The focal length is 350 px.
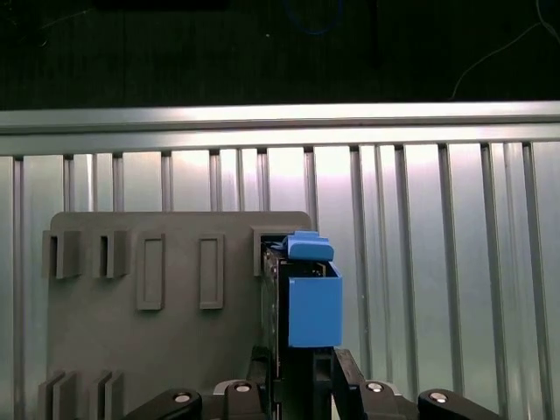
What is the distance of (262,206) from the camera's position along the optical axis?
0.952 feet

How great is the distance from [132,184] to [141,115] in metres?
0.06

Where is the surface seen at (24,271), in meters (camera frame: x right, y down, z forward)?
(-0.204, 0.046, 0.272)

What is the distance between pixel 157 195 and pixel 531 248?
32.9 cm

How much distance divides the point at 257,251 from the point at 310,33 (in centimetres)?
105.7

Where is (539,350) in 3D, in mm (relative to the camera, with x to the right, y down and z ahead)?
(230, 121, 304)

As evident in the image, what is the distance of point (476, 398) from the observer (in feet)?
0.97

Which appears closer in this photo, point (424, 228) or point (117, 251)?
point (117, 251)

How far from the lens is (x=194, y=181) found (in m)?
0.29

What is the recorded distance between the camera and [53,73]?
3.469 ft

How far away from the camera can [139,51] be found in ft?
3.53

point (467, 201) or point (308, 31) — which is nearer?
point (467, 201)

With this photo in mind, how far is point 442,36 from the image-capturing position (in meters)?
1.15

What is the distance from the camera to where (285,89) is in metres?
1.10

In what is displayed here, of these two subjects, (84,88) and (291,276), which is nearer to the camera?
(291,276)

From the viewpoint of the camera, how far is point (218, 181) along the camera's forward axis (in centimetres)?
28.9

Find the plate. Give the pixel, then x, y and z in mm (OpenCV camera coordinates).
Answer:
(176, 351), at (-82, 108, 272)

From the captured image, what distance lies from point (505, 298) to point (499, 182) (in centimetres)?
10.3
